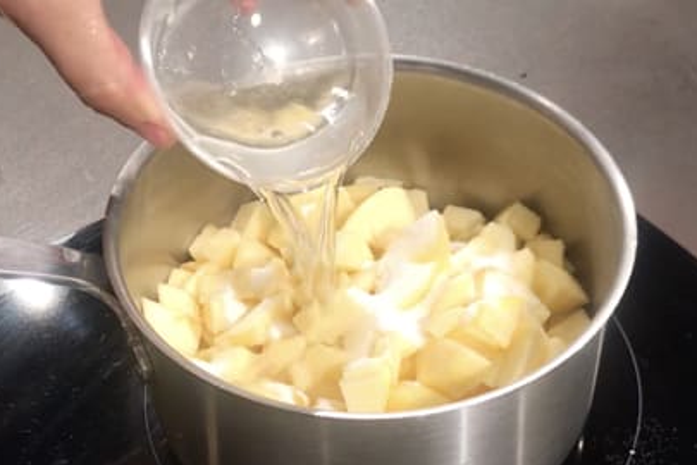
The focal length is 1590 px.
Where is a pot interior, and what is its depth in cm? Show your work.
Location: (422, 154)
Opposite edges: (112, 205), (608, 164)
Size in the image = sqrt((608 - 112)^2 + (205 - 164)^2) = 498 px
Actual size: about 18.0 cm
Depth = focal length * actual size / size in the image = 1590 * 18.0 / 498 = 57.5 cm
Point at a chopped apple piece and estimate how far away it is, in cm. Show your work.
Location: (451, 367)
Opposite edges: (417, 360), (486, 374)
Size in the image = sqrt((486 - 417)^2 + (374 - 360)^2) = 70 px
Actual size: about 2.3 cm
Depth = focal length * actual size / size in the image = 1590 * 2.3 / 70 = 52.2 cm
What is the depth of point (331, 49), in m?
0.53
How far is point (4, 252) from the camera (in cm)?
49.7
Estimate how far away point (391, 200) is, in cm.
59.3
